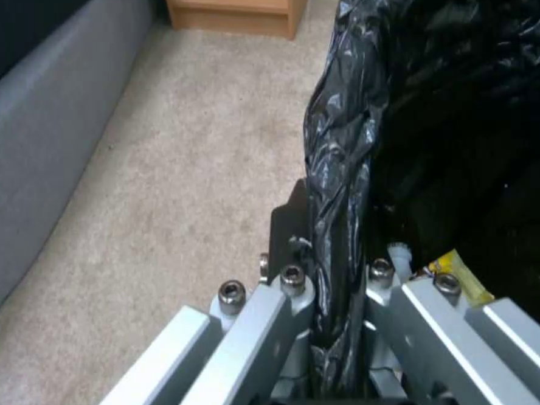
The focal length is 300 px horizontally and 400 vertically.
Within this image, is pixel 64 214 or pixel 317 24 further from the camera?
pixel 317 24

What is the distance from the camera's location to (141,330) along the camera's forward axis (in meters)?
0.412

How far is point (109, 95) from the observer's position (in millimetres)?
691

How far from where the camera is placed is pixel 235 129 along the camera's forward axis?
2.108 feet

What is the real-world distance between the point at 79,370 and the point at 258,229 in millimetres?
290

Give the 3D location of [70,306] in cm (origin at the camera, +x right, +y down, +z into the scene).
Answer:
(-30.0, 11.8, 44.4)

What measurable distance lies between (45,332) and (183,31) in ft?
2.342

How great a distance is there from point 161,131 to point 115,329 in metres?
0.349

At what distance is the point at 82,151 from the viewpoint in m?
0.599

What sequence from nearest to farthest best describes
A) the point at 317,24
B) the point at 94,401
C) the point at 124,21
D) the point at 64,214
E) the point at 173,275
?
the point at 94,401
the point at 173,275
the point at 64,214
the point at 124,21
the point at 317,24

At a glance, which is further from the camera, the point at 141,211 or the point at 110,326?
the point at 141,211

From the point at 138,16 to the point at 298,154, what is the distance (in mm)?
568

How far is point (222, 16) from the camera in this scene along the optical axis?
2.844 ft

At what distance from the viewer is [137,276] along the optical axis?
1.516ft

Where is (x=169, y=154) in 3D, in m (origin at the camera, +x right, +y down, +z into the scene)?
(-0.208, -0.074, 0.614)

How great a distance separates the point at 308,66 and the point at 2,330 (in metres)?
0.707

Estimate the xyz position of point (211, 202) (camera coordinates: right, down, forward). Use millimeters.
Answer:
(-106, 0, 535)

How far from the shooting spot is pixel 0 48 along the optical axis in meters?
0.445

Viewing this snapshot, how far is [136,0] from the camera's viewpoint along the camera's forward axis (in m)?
0.793

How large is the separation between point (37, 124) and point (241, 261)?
14.68 inches

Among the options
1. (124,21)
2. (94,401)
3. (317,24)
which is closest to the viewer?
(94,401)

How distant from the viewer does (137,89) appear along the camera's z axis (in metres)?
0.753
